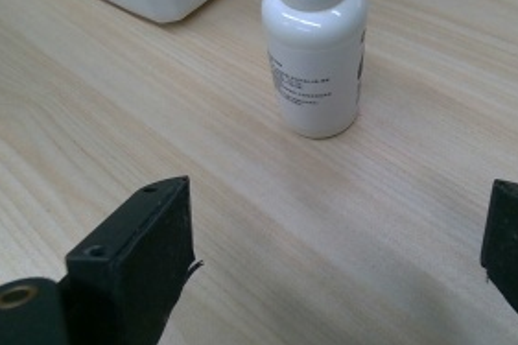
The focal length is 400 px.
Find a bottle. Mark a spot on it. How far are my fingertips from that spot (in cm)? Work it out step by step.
Where the fingertips would meet: at (329, 193), depth ≈ 11.2 cm
Bottle: at (314, 8), depth ≈ 10.8 cm
Forward = object depth − fingertip depth = 10.8 − 11.2 = -0.4 cm
Right of the fingertips ≈ -0.4 cm
Down from the fingertips ≈ -5.0 cm
Distance = √(forward² + right² + down²) = √((-0.4)² + (-0.4)² + (-5.0)²) = 5.0 cm
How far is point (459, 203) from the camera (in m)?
0.135
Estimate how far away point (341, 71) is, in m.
0.123
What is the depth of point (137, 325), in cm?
6.7
